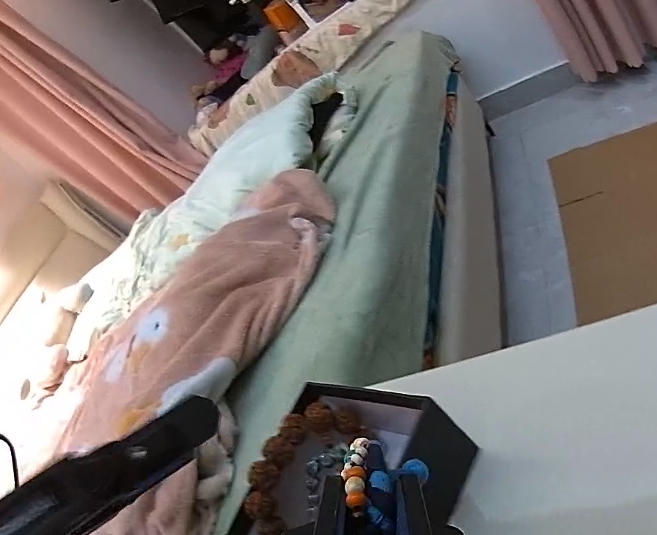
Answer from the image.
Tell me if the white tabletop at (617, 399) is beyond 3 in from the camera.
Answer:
yes
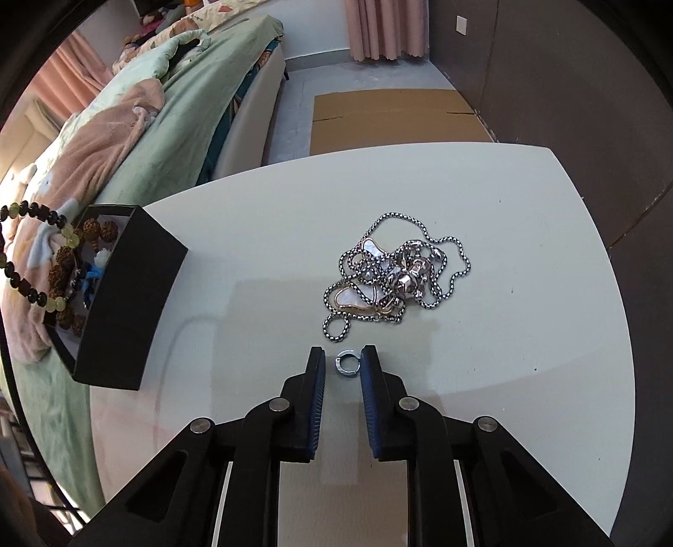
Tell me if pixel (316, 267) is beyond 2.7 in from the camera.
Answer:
yes
